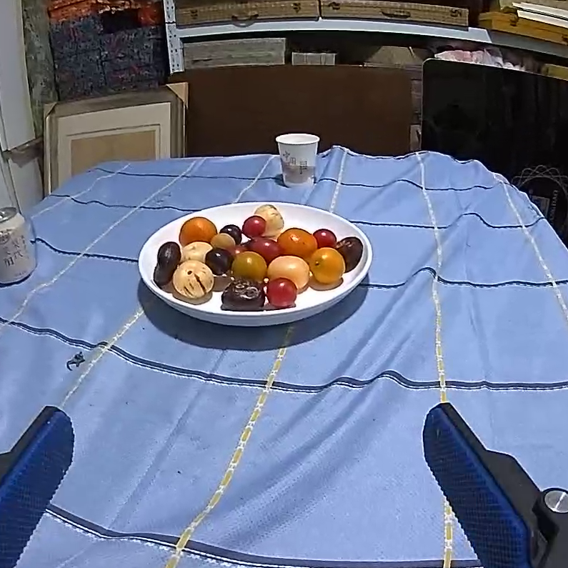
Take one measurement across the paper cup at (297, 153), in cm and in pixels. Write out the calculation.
Real size ~ 8.9 cm
Edges: (297, 133), (297, 185)
Apparent size = 185 - 133 = 52 px
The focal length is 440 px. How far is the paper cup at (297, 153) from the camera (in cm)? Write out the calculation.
Depth = focal length * real size / apparent size = 440 * 8.9 / 52 = 75.3 cm
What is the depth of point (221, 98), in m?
1.527
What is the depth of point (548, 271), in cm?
45.0
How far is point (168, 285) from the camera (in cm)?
47.1
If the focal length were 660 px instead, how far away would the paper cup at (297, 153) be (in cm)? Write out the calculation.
Depth = focal length * real size / apparent size = 660 * 8.9 / 52 = 113.0 cm
